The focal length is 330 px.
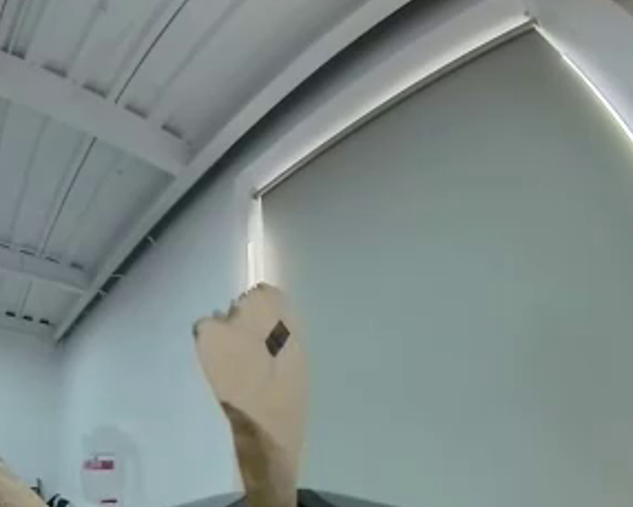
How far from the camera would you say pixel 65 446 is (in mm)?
2758

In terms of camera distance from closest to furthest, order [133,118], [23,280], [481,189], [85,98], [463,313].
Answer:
[463,313], [481,189], [85,98], [133,118], [23,280]

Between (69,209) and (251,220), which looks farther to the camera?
(69,209)

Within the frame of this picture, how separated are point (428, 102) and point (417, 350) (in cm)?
108.6

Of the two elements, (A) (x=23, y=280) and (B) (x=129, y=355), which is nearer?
(B) (x=129, y=355)

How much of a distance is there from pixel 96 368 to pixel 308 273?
8.142 feet

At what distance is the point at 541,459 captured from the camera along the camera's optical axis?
725mm

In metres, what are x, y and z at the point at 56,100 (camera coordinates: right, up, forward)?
(-1.333, 0.875, 1.452)

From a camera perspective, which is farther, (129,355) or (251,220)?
(129,355)

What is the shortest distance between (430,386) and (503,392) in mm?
229

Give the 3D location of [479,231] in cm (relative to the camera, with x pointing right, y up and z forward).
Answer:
(55.5, 8.8, 111.7)

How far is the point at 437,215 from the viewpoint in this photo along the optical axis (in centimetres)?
123.9

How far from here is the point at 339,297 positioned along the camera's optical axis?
1.37 meters

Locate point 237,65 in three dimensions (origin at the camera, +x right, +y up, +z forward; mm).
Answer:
(-398, 1025, 1713)

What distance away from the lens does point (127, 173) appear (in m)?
2.16

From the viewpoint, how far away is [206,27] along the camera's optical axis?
151.3 centimetres

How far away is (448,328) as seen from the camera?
1.05m

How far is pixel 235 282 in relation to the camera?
156.8cm

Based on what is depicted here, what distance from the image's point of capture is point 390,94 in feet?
5.17

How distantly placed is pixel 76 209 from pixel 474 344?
2.82m

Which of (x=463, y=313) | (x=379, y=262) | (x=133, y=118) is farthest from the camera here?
(x=133, y=118)

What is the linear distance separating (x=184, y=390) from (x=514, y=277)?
1.55 meters

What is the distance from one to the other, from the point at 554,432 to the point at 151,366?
2060 millimetres
